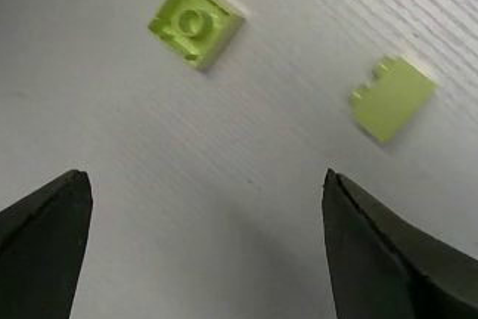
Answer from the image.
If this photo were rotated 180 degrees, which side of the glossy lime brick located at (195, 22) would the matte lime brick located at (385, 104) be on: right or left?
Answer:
Left.
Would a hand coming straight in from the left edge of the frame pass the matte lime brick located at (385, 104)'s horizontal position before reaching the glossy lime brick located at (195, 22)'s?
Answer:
No.
